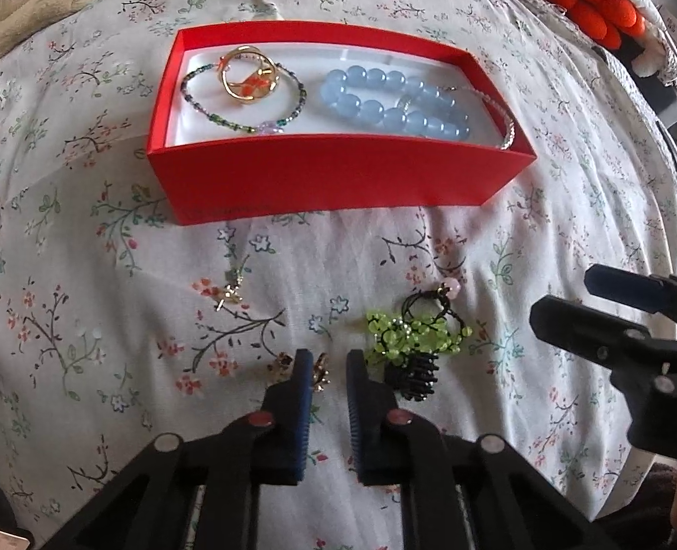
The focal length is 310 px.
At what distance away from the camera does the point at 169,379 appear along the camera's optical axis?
0.113 metres

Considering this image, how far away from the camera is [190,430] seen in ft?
0.356

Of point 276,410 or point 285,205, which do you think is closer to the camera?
point 276,410

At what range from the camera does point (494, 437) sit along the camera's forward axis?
0.216 feet

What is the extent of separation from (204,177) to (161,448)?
9.4 centimetres

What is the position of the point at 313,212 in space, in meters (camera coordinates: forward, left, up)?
(0.153, 0.013, 0.032)

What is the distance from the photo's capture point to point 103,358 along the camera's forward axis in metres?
0.109

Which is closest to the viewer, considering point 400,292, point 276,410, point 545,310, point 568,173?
point 276,410

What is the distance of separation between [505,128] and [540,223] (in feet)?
0.265

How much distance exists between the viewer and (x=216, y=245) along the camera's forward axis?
5.39 inches

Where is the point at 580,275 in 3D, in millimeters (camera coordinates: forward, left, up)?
(185, -190, 2)

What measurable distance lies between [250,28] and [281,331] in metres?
0.158

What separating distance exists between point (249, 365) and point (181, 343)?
0.032 metres

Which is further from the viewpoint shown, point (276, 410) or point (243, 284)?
point (243, 284)

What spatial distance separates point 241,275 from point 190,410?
6.6 cm

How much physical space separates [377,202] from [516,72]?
0.278 m

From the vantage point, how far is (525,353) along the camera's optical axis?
157 millimetres

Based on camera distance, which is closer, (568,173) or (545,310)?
(545,310)

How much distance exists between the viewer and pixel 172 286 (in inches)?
4.89

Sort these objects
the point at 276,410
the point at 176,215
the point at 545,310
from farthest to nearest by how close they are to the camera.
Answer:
the point at 176,215 → the point at 545,310 → the point at 276,410

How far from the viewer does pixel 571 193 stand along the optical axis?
20.5cm

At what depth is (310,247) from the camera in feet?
0.482

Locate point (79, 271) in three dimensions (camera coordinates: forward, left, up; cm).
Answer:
(11.6, 13.3, 0.3)
